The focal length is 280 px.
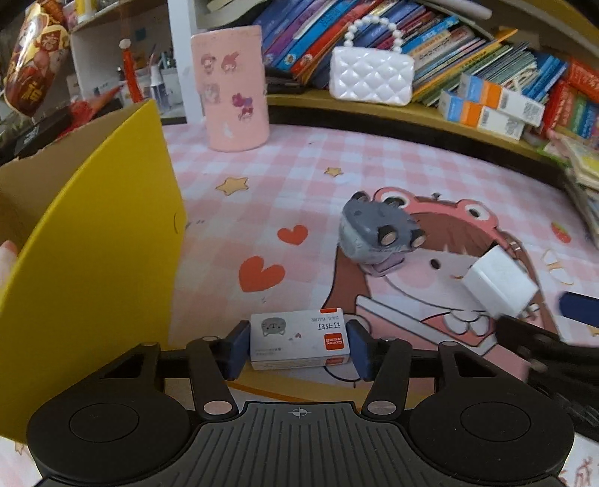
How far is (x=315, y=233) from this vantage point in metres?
0.228

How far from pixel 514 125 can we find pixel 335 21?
0.330 metres

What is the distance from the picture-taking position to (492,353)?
150 mm

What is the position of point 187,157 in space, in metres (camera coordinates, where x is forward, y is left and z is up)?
(0.333, 0.152, 0.134)

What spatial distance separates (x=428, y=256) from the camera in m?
0.211

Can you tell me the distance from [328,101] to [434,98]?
0.178m

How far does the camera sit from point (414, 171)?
0.302 meters

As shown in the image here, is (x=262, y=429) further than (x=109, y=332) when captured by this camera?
No

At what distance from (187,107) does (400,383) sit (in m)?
0.498

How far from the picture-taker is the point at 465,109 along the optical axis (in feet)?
1.063

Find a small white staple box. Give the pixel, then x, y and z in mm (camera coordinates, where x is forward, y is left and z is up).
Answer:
(300, 342), at (148, 1, -46)

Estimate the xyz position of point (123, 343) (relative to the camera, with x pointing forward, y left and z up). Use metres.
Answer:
(0.107, 0.083, -0.040)

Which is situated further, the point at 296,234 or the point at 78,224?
the point at 296,234

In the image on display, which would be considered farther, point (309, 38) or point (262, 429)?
point (309, 38)

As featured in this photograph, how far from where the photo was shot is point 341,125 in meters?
0.399

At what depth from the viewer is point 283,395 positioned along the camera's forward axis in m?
0.141

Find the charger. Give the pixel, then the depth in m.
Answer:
(500,287), 0.156 m

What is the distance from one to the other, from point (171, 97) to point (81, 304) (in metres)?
0.589

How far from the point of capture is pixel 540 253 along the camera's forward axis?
0.698ft

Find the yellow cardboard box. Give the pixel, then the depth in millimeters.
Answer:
(94,262), 93 millimeters
